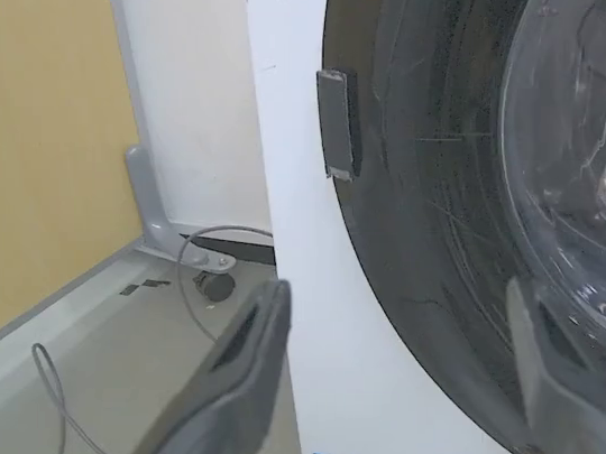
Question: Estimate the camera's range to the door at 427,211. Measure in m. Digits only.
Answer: 0.331

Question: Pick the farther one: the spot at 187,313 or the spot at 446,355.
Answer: spot at 187,313

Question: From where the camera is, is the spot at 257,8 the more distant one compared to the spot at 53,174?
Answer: Nope

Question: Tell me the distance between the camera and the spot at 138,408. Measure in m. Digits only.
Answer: 0.812

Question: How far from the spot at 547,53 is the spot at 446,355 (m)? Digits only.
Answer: 0.203

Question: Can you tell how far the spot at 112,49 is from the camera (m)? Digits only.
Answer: 0.980

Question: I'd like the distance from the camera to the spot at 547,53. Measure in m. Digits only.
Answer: 0.302

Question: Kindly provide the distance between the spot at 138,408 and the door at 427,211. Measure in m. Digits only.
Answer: 0.629

